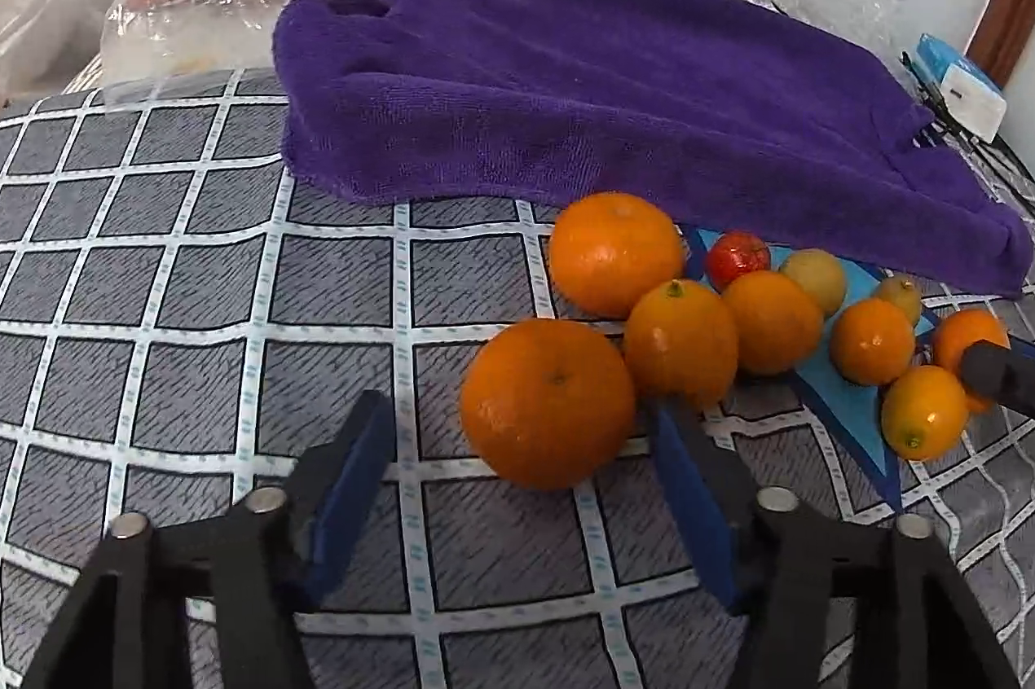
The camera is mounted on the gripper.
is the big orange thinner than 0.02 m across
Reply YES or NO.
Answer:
NO
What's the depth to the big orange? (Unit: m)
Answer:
0.101
